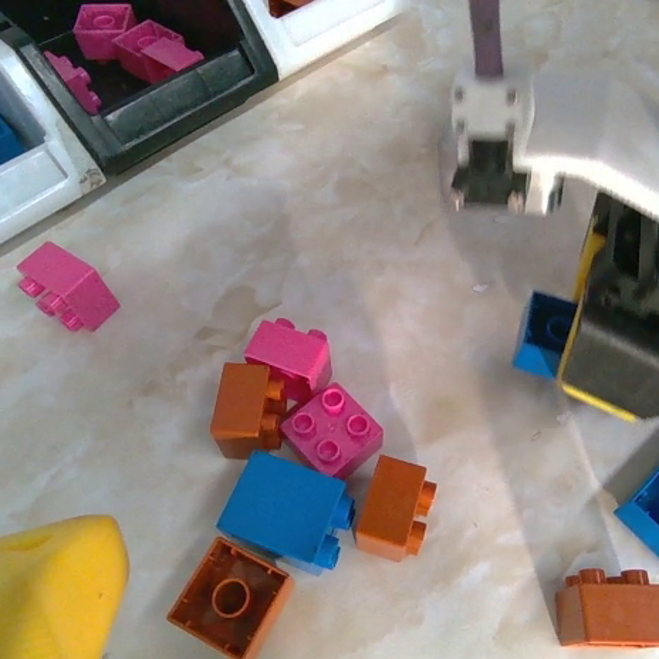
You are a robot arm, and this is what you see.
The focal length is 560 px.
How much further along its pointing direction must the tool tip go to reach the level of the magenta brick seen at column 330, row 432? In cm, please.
12.5
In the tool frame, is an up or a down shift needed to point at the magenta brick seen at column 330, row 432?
down
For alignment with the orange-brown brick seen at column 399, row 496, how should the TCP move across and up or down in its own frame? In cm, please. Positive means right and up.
[-0.1, -7.0]
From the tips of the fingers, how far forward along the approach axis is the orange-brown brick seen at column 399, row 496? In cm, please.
9.4
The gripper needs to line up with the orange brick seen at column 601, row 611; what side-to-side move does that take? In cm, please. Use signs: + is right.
+6.9
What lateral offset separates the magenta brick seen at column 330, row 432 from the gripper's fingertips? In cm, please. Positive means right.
-3.0
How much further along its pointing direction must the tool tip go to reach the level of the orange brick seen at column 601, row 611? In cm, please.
6.3
